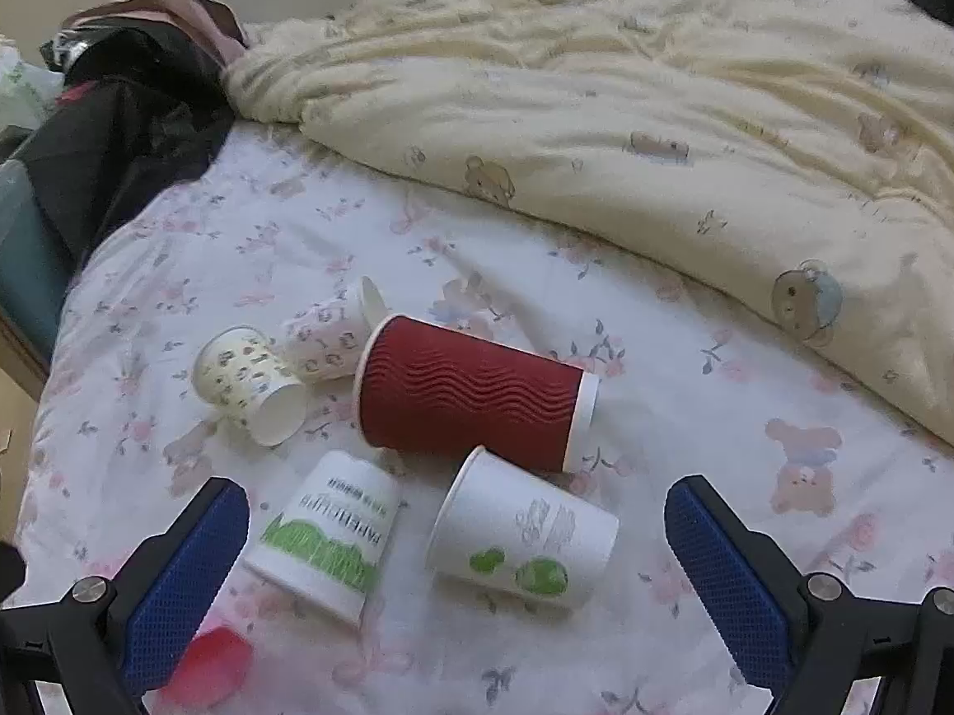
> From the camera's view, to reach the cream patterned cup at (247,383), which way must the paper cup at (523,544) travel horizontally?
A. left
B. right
A.
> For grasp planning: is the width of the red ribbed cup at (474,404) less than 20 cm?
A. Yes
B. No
A.
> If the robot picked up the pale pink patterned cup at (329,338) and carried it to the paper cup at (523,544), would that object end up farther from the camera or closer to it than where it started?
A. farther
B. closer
B.
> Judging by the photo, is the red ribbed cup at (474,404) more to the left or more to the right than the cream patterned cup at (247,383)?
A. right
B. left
A.
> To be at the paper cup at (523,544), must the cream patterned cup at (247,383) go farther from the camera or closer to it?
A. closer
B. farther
A.
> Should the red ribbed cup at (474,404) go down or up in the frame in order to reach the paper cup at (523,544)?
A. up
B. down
B.
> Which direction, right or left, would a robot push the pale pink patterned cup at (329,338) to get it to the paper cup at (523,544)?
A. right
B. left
A.
